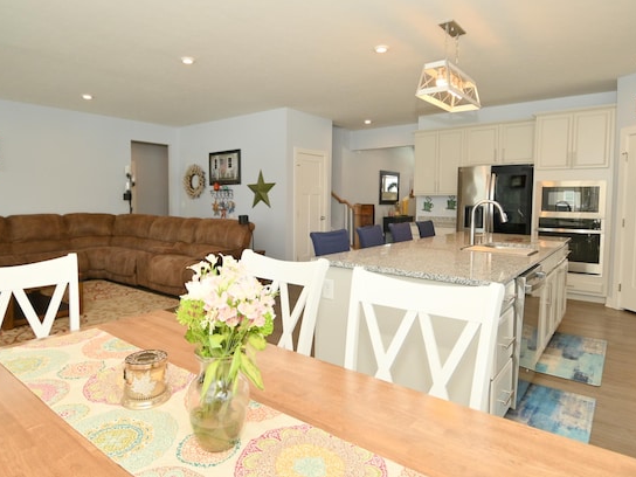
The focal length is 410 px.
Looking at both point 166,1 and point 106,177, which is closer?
point 166,1

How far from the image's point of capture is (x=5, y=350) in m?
1.22

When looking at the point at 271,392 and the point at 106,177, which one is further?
the point at 106,177

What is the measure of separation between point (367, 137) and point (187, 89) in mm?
3844

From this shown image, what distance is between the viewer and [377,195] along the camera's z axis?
8890 millimetres

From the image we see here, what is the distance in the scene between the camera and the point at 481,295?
1.12 metres

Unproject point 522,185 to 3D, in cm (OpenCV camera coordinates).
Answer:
(268, -70, 552)

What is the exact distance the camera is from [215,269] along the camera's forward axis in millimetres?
788

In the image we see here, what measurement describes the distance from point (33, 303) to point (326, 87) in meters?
3.89

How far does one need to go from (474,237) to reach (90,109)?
226 inches

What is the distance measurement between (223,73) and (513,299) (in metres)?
3.67

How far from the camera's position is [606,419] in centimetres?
237

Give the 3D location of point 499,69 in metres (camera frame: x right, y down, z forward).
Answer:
(1.87, -1.74, 4.32)

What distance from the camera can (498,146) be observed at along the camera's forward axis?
5805mm

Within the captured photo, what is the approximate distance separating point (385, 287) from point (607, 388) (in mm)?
2360

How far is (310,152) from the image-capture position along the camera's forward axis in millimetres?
6461

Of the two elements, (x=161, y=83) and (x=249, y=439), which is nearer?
(x=249, y=439)

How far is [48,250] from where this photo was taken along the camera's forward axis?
5.57m

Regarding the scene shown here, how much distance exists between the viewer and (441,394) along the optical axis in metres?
1.15

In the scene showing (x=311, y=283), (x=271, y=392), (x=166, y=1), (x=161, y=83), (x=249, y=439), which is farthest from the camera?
(x=161, y=83)

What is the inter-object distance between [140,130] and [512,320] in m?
6.88

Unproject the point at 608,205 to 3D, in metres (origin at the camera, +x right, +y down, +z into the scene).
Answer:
(3.40, -0.39, 4.96)

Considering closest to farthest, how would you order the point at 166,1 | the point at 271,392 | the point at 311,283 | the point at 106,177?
the point at 271,392 < the point at 311,283 < the point at 166,1 < the point at 106,177
